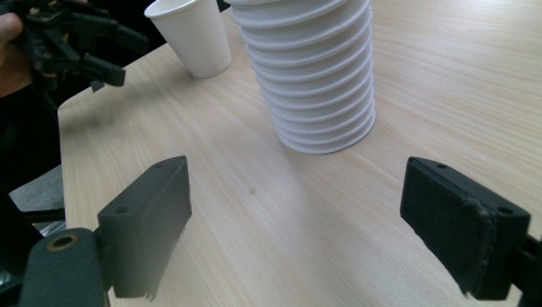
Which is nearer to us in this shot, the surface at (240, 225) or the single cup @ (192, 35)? surface at (240, 225)
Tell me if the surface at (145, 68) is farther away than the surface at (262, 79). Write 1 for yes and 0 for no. 1
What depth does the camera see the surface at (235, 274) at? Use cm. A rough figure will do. 18
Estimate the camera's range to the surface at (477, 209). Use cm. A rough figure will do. 6
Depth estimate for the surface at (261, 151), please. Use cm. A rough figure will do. 24
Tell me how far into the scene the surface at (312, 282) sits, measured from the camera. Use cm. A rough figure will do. 16
